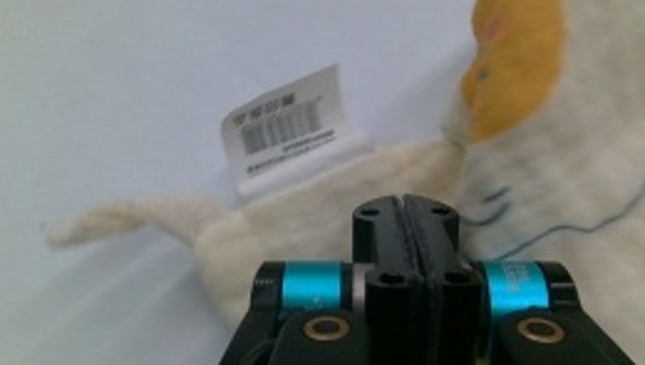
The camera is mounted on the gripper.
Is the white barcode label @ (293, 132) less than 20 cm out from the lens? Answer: Yes.
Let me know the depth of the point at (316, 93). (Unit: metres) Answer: Estimated at 0.141 m.
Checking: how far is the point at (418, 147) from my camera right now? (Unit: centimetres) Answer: Somewhere near 11.4 cm.
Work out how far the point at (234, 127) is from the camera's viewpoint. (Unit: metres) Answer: It's roughly 0.136 m from the lens.
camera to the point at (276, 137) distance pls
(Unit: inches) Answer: 5.1 in.
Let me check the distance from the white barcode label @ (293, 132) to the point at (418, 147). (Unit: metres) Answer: Estimated: 0.031 m.
